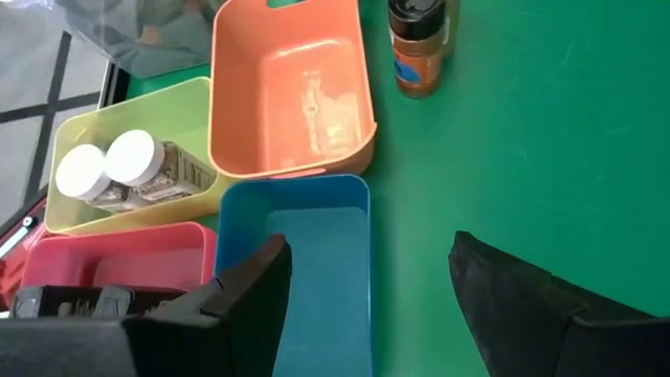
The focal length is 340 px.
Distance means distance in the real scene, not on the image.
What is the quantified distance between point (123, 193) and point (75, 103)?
213.2cm

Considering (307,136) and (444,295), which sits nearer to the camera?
(444,295)

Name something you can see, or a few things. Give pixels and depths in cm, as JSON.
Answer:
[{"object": "yellow-green tray", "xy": [73, 137], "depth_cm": 36.9}, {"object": "blue tray", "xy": [305, 263], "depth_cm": 32.9}]

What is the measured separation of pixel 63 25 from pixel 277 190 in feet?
1.050

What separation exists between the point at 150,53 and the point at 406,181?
1.160 feet

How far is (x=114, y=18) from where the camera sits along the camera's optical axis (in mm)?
377

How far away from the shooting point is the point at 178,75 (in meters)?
0.443

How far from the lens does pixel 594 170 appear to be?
0.292 metres

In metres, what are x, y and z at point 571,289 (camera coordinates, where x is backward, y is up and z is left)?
(-0.067, -0.020, -0.047)

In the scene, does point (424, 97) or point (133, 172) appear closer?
point (133, 172)

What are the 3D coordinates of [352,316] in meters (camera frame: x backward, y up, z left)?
(-0.305, -0.112, -0.013)

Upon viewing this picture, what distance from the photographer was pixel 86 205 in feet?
1.174

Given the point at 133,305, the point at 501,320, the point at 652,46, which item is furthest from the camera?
the point at 652,46

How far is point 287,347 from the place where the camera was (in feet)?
1.016

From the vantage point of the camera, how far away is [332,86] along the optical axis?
14.93 inches

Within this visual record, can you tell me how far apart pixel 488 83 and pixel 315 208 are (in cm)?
21.5

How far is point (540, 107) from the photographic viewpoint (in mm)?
320

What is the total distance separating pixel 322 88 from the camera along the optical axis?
381mm
